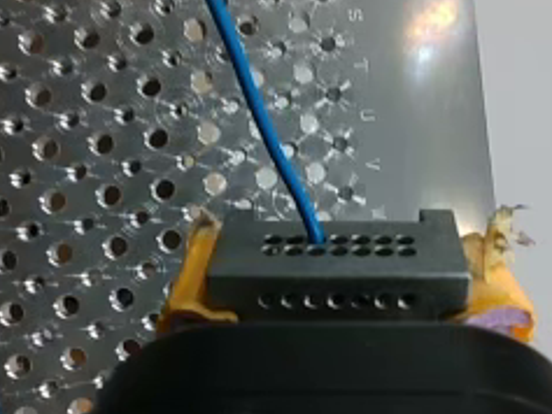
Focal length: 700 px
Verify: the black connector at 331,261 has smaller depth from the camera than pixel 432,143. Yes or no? Yes
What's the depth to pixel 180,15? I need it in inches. 10.8
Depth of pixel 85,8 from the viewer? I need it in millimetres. 274
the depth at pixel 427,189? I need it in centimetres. 28.6
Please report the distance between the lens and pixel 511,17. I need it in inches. 11.4
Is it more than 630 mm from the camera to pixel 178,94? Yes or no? No
